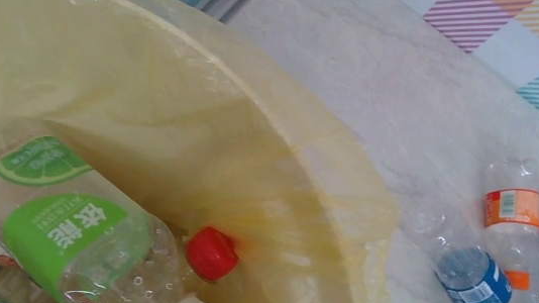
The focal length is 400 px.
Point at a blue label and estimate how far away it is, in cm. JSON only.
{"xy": [489, 296], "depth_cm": 40.8}
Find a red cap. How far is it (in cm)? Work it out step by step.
Pixel: (213, 258)
Edges: (195, 270), (228, 237)
Apparent span = sqrt((228 - 195)^2 + (270 - 237)^2) = 47 px
Real span: about 2.7 cm
Distance from the camera = focal length * real span / apparent span = 400 * 2.7 / 47 = 23.0 cm
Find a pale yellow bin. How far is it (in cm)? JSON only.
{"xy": [188, 118], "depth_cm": 18.6}
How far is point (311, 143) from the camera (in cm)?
14.5
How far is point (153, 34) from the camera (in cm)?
15.0
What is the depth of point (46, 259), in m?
0.184
